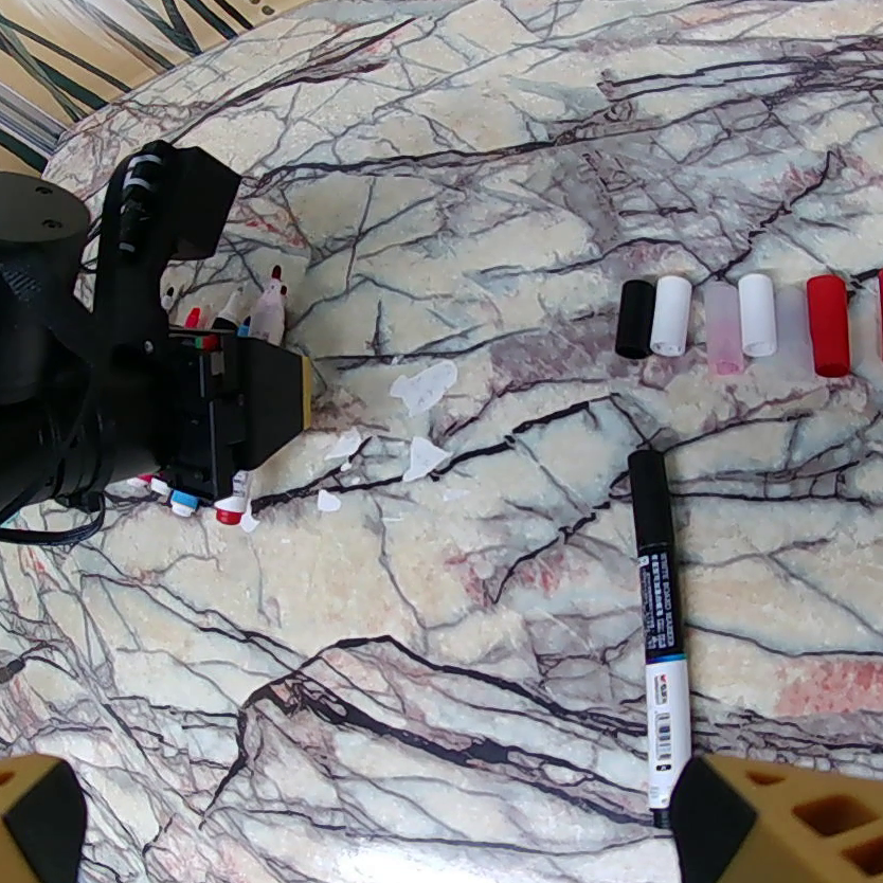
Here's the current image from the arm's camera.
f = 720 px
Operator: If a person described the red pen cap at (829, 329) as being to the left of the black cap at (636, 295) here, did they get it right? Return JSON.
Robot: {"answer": "no"}
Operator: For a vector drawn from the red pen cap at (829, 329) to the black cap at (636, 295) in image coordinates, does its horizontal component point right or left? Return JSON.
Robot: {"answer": "left"}
